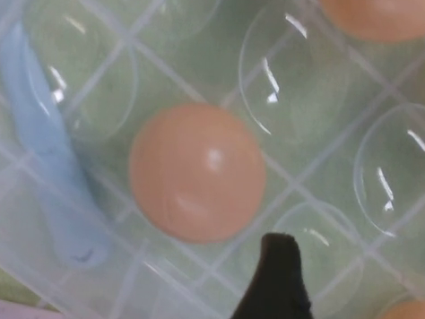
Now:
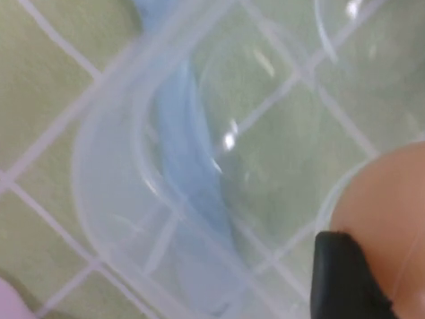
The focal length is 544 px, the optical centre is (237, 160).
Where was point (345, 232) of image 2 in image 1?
on the gripper
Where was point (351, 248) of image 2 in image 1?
on the gripper
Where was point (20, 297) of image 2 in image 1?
out of view
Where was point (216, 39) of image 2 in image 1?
[42, 9]
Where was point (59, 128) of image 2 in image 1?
out of view
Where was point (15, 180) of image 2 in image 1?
out of view
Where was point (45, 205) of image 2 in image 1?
out of view
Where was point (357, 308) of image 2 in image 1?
on the gripper
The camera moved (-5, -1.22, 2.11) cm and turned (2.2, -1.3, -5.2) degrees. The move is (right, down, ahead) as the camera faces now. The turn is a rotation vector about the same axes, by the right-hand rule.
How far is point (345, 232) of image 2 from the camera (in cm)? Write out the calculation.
Same point in image 1: it moves with the camera, so can't triangulate
Depth by eye: about 11.7 cm
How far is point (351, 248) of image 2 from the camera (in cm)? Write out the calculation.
Same point in image 1: it moves with the camera, so can't triangulate
Depth by eye: about 10.4 cm
